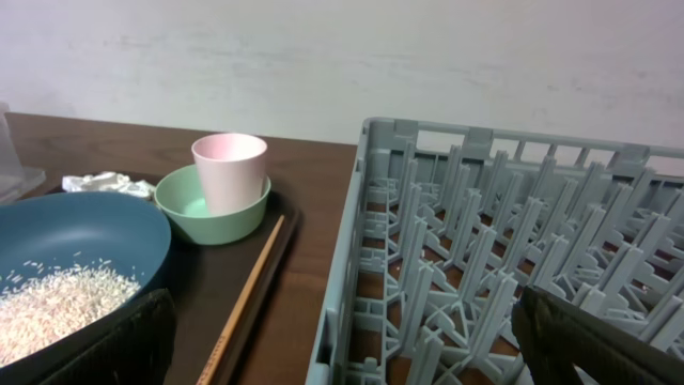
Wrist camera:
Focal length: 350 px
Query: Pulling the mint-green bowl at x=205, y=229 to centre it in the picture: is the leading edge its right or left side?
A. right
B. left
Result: A
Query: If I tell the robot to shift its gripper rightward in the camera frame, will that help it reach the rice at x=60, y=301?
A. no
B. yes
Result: A
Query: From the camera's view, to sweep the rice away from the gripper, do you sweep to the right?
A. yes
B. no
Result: B
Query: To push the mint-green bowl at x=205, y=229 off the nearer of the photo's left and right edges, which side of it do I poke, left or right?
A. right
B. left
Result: A
